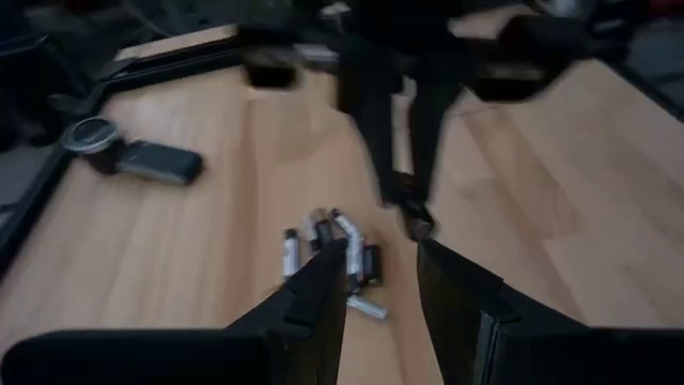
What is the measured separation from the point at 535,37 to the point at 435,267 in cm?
14.9

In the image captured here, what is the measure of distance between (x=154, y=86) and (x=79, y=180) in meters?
0.21

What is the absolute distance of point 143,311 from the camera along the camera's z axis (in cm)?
30.8

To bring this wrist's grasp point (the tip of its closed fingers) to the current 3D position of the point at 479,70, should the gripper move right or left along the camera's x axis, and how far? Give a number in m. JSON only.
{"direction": "right", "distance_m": 0.062}

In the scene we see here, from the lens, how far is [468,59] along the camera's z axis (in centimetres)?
17.3

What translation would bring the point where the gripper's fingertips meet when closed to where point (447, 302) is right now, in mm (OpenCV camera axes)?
(14, 5, -30)

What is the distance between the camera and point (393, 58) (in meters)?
0.17

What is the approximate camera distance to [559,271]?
0.27 m

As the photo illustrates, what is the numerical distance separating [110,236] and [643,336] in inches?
17.52

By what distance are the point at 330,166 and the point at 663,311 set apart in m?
0.30

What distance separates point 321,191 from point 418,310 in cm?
15.8

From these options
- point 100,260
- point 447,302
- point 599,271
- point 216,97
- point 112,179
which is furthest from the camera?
point 216,97

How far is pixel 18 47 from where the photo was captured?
69.47 inches

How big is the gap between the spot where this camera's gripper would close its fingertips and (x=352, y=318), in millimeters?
183

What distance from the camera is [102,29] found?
301.5 centimetres

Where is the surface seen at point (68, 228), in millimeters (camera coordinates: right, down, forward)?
(-317, 38, 394)

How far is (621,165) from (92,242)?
1.797 feet

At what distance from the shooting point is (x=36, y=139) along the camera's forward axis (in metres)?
2.07

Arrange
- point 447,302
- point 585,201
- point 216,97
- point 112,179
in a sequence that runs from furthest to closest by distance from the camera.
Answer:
point 216,97, point 112,179, point 585,201, point 447,302

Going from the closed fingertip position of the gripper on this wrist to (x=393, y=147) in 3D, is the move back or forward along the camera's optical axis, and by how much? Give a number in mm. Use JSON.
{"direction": "forward", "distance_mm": 57}

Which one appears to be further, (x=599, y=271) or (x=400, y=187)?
(x=599, y=271)

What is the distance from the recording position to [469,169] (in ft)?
1.16

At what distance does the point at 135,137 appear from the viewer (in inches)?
19.46

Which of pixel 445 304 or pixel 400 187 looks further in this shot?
pixel 400 187

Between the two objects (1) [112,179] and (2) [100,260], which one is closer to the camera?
(2) [100,260]

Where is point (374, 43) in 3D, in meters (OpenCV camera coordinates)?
(0.015, -0.075, 0.169)

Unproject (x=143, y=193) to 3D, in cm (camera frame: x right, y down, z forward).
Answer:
(-24.1, -0.3, 41.3)
